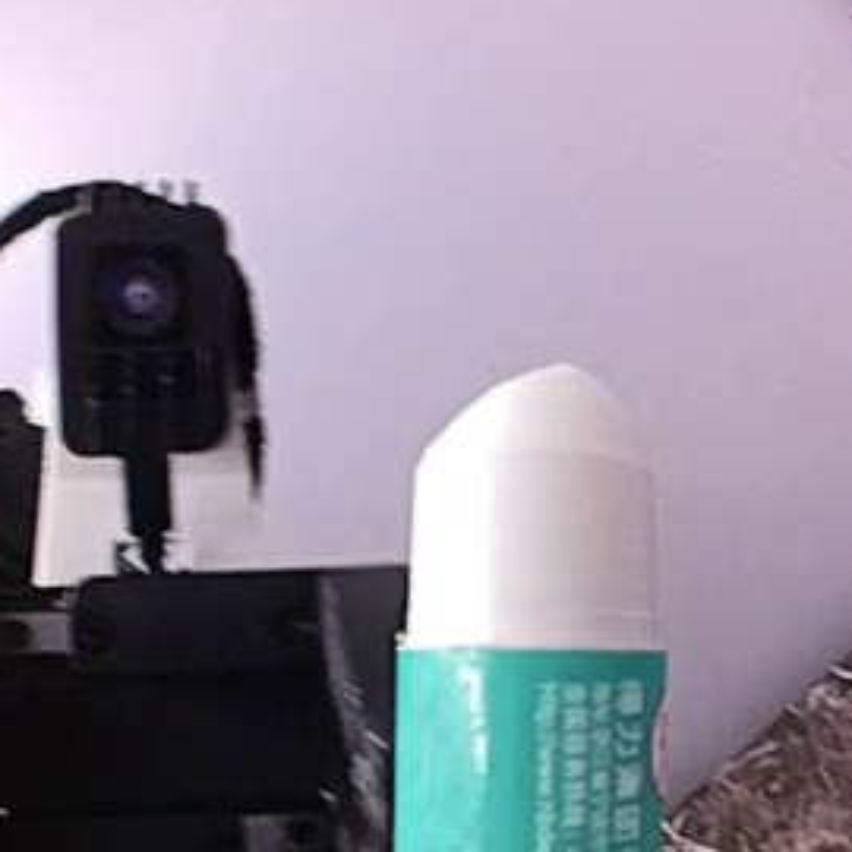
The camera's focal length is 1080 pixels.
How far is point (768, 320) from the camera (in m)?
0.75
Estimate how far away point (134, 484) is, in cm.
21.2
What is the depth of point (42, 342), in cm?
63.3
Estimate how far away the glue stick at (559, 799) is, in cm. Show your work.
Real size: about 2.1 cm
Opposite edges: (397, 796), (659, 801)
Apparent size = sqrt((659 - 397)^2 + (801 - 796)^2) = 262 px
Distance = focal length * real size / apparent size = 1080 * 2.1 / 262 = 8.7 cm
